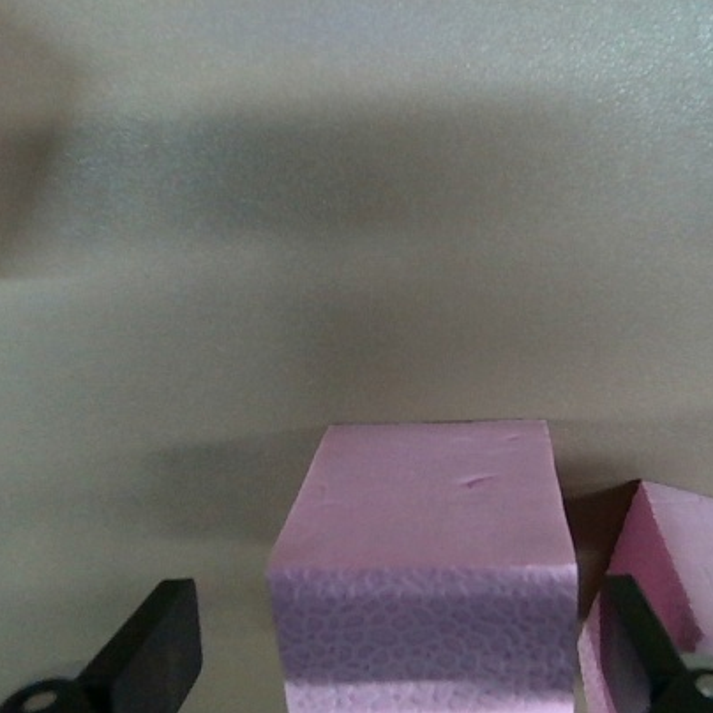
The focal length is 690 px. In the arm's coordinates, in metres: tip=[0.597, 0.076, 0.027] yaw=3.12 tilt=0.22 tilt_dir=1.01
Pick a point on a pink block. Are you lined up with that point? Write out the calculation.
Pink block: pixel (424, 577)
Spot straight below the gripper: (399, 586)
Error right in the picture ≈ 0.010 m
Error up in the picture ≈ 0.025 m
Picture right, in the arm's axes = (cos(yaw), sin(yaw)) = (cos(3.12), sin(3.12)) = (-1.000, 0.022)
Picture up, in the arm's axes = (-sin(yaw), cos(yaw)) = (-0.022, -1.000)
Move = error right · picture right + error up · picture up = 0.010 · (-1.000, 0.022) + 0.025 · (-0.022, -1.000) = (-0.011, -0.025) m
Target = tip + move = (0.597, 0.076) + (-0.011, -0.025) = (0.586, 0.051) m
Length of the move = √((-0.011)² + (-0.025)²) = 0.027 m
Lined up (within 0.02 m)? 0.027 ≥ 0.02, so no
